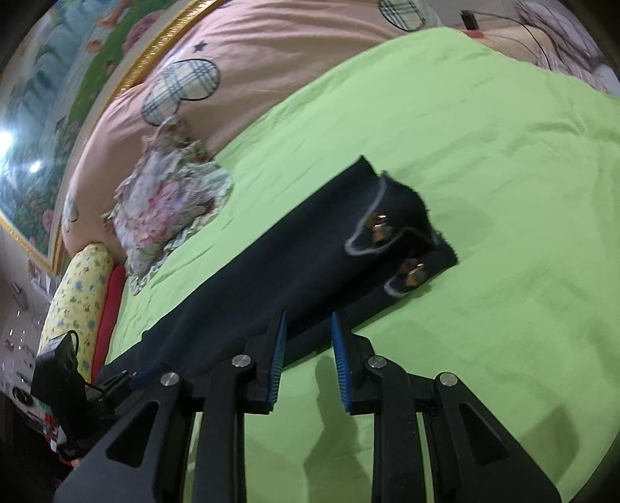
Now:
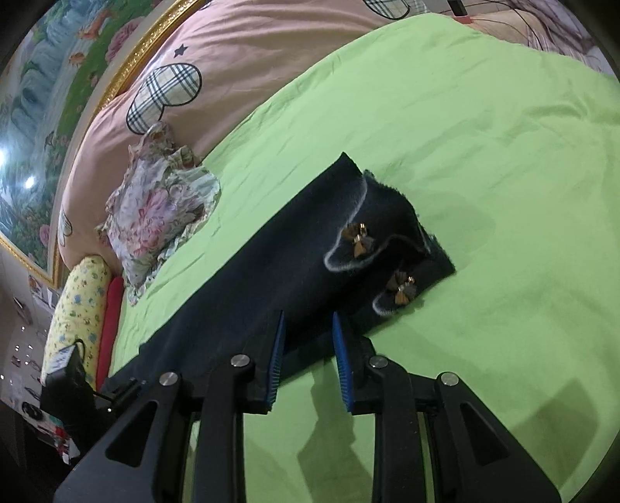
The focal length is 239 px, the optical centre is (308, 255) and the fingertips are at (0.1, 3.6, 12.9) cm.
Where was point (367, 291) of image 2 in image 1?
[379, 278]
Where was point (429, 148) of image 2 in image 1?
[438, 156]
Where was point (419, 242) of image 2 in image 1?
[428, 235]
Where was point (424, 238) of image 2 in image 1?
[431, 233]
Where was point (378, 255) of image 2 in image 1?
[392, 244]
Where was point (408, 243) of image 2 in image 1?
[418, 235]
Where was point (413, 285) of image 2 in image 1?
[422, 270]
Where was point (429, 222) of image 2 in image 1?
[436, 220]
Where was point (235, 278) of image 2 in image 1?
[245, 272]
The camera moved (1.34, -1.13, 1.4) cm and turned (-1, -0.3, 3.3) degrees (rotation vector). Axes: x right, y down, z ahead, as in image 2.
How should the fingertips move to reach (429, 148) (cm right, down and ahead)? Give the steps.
Same point in image 1: (438, 156)
Lens distortion: too large to triangulate
Depth: about 15.9 cm
Right of the camera: about 9.7 cm
Down from the camera: about -8.6 cm
Offset = (right, down, depth) - fingertips = (9.7, -8.6, 15.9) - (0.1, 3.6, 12.9) = (9.6, -12.2, 3.0) cm
Between the fingers? no
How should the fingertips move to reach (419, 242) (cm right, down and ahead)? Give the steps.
Same point in image 1: (428, 235)
Lens distortion: too large to triangulate
Depth: about 11.1 cm
Right of the camera: about 5.6 cm
Down from the camera: about -0.7 cm
Offset = (right, down, depth) - fingertips = (5.6, -0.7, 11.1) - (0.1, 3.6, 12.9) = (5.5, -4.3, -1.8) cm
Between the fingers? no
